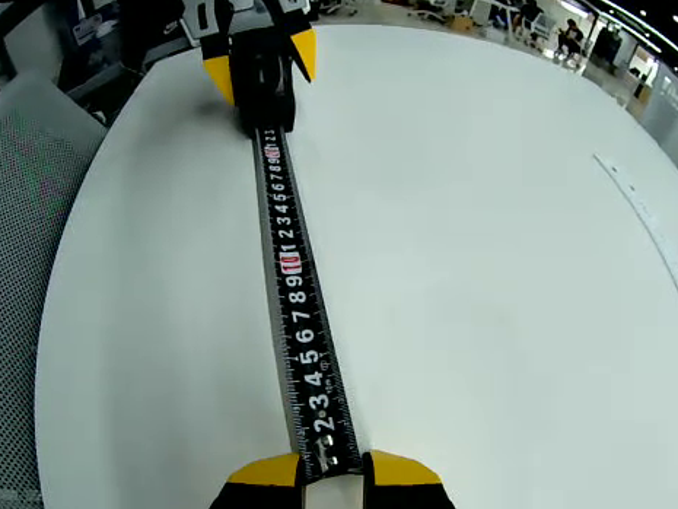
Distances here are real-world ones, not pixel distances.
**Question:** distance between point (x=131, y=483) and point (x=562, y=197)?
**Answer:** 0.37m

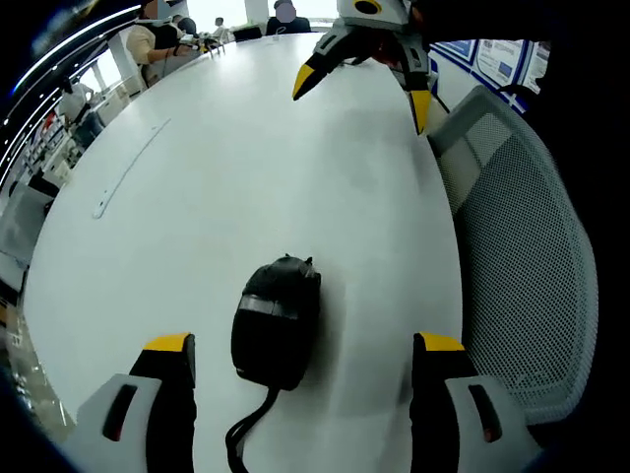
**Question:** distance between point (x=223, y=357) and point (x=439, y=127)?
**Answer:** 0.46m

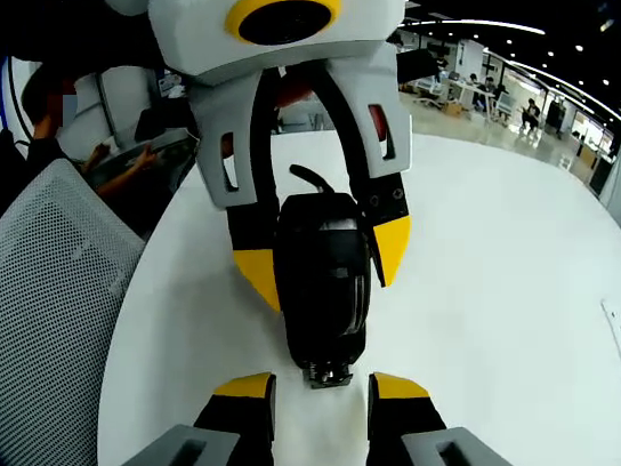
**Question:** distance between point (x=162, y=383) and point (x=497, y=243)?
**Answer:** 0.34m

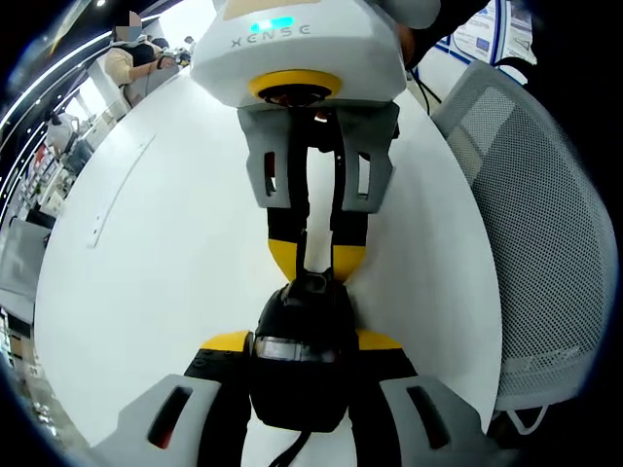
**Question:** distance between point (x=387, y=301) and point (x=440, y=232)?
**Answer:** 0.09m

